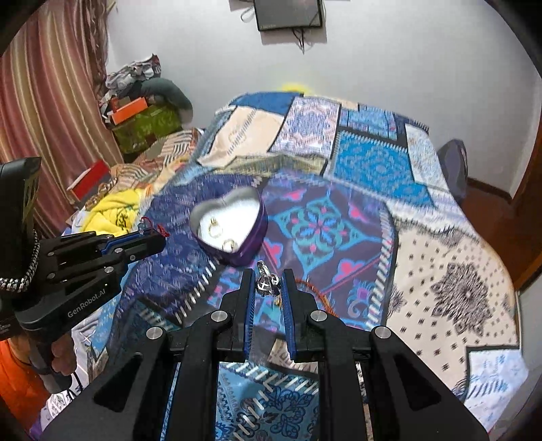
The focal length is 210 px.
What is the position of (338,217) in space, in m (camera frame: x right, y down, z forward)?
(0.099, -0.009, 0.266)

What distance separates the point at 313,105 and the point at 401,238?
0.577m

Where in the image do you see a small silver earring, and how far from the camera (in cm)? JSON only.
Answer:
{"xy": [266, 280], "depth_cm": 12.0}

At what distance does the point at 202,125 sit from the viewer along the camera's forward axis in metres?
1.598

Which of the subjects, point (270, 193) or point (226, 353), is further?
point (270, 193)

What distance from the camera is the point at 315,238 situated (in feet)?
0.798

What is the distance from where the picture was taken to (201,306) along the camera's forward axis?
0.213 meters

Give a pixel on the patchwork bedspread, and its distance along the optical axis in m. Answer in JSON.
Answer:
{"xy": [373, 163], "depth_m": 0.472}

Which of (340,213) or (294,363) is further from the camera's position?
(340,213)

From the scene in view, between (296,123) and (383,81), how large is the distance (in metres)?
0.916

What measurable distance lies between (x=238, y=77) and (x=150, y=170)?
3.048 ft

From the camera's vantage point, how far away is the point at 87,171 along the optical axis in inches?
33.72

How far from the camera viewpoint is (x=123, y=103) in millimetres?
1081

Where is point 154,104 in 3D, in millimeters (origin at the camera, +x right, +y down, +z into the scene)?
(-833, -912, 1246)

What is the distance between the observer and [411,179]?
42.2 cm

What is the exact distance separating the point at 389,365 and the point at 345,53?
1.434m

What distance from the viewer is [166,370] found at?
5.6 cm

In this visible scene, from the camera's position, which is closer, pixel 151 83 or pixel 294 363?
pixel 294 363

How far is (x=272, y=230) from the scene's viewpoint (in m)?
0.266
